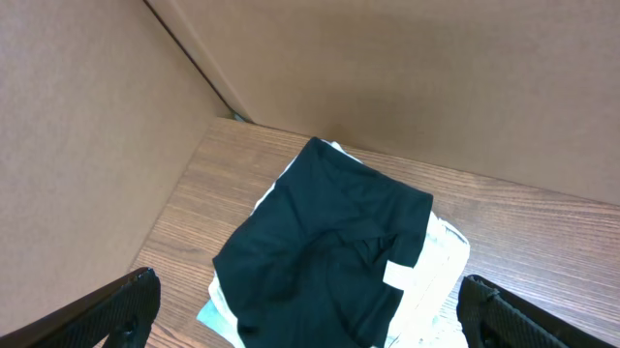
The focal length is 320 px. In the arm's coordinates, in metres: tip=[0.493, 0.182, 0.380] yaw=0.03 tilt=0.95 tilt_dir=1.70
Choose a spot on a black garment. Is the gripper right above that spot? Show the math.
Black garment: pixel (339, 221)
Where the gripper would land: (343, 325)
Error right in the picture ≈ 0.000 m
Error up in the picture ≈ 0.117 m
Picture right, in the arm's axes = (cos(yaw), sin(yaw)) = (cos(0.03), sin(0.03)) = (1.000, 0.030)
Picture up, in the arm's axes = (-sin(yaw), cos(yaw)) = (-0.030, 1.000)
Move = error right * picture right + error up * picture up = 0.000 * (1.000, 0.030) + 0.117 * (-0.030, 1.000) = (-0.004, 0.117) m
Target = tip + move = (0.493, 0.182) + (-0.004, 0.117) = (0.489, 0.299) m
Length of the move = sqrt((-0.004)^2 + 0.117^2) = 0.117 m
Lined up (within 0.02 m)? 0.117 >= 0.02, so no
